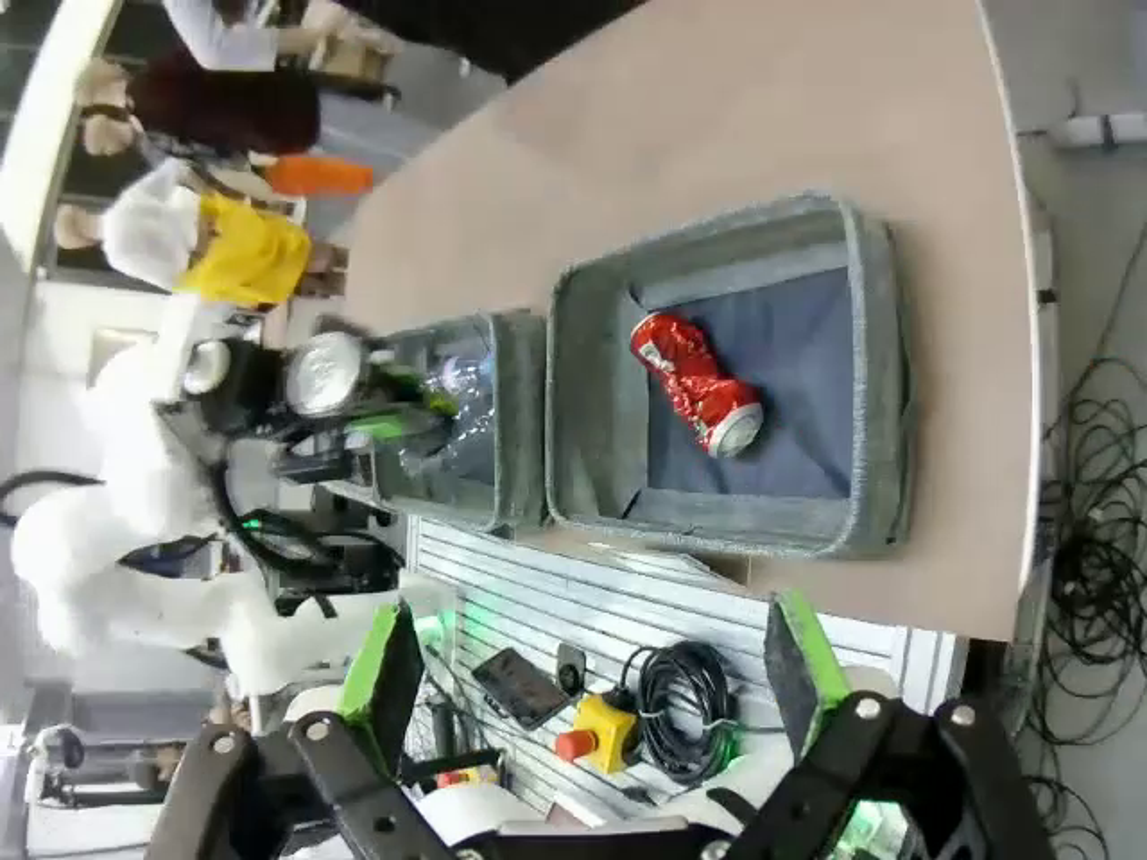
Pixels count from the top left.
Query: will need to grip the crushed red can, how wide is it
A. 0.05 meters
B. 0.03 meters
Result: A.
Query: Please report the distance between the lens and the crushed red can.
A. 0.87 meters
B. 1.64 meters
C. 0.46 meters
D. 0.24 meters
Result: C.
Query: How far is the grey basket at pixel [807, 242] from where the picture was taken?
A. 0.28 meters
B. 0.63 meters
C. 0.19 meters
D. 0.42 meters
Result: D.
